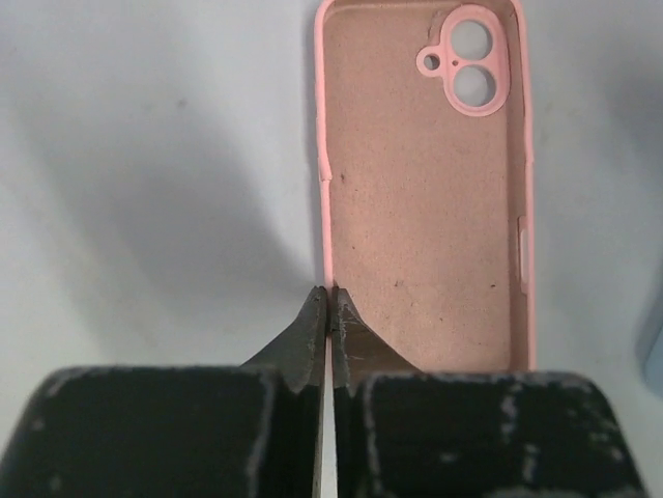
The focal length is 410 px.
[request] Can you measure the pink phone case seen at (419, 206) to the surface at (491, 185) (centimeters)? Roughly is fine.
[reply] 3
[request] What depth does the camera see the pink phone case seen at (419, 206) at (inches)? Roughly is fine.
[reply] 6
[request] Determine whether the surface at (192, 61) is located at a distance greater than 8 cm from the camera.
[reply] yes
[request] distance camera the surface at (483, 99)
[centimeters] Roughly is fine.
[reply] 15
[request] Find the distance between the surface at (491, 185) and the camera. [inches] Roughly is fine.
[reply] 6
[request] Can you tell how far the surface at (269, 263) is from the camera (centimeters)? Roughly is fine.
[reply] 15
